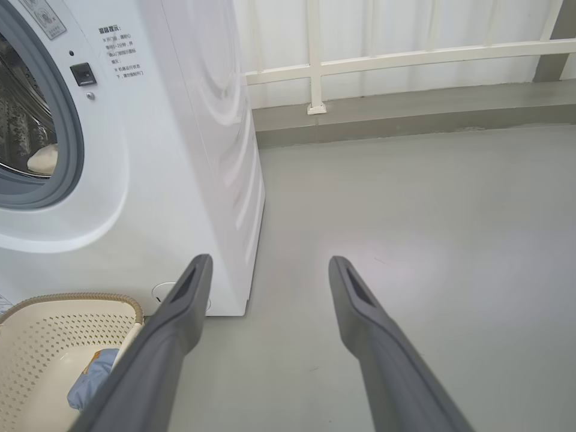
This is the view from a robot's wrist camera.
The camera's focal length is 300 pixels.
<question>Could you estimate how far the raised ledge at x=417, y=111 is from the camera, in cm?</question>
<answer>106.2 centimetres.</answer>
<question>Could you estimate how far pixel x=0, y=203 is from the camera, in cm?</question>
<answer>40.8 centimetres.</answer>
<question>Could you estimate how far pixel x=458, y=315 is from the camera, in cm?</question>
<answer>53.1 centimetres.</answer>
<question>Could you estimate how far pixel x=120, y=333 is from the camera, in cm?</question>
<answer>51.6 centimetres.</answer>
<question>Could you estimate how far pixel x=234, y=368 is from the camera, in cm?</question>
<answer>48.9 centimetres.</answer>
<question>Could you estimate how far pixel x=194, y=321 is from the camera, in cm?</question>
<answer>8.0 centimetres.</answer>
